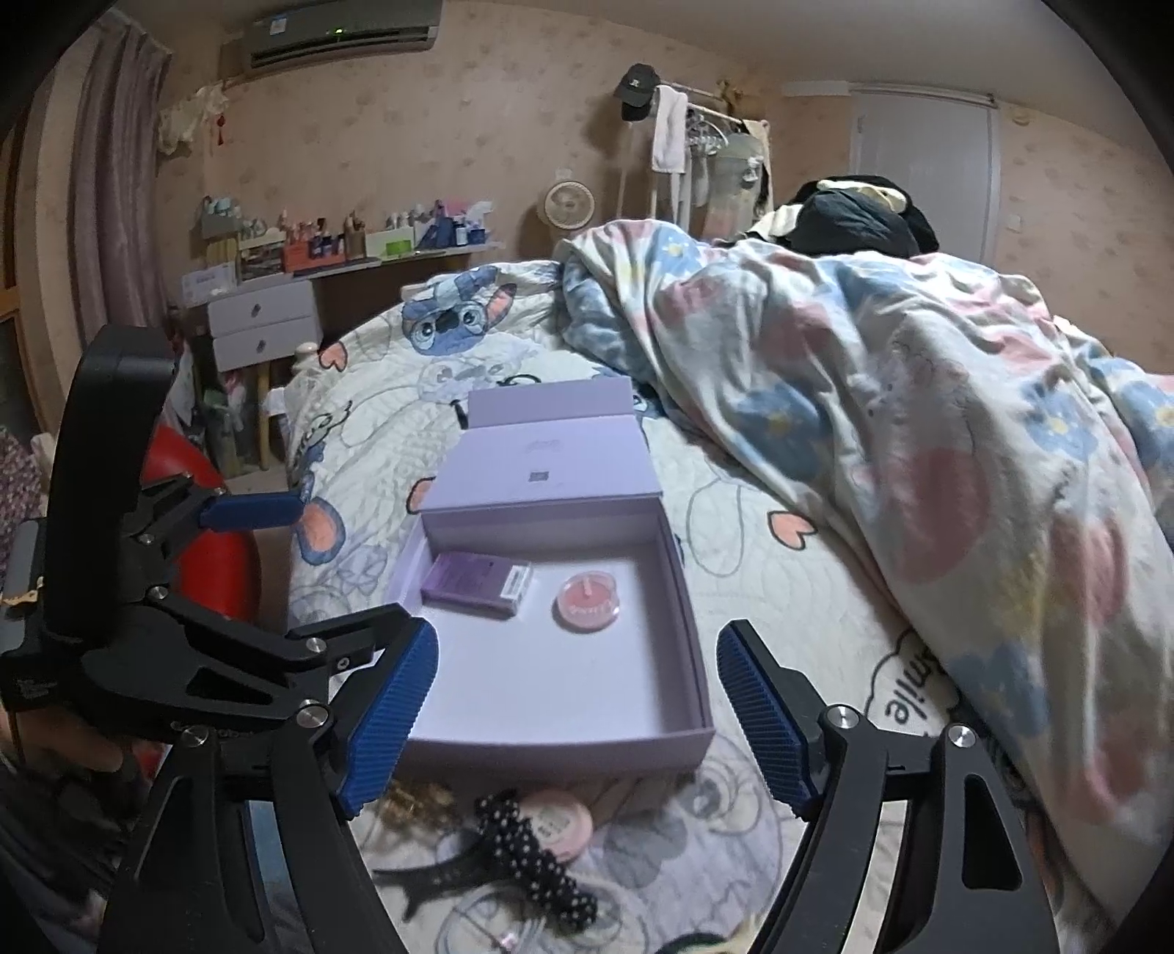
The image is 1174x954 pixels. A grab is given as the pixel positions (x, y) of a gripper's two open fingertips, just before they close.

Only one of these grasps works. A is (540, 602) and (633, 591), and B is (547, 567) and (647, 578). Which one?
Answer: A

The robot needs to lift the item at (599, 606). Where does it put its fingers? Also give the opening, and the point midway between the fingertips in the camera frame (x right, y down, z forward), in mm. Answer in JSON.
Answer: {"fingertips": [[544, 604], [630, 597]], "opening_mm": 71, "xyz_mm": [7, 82, 367]}

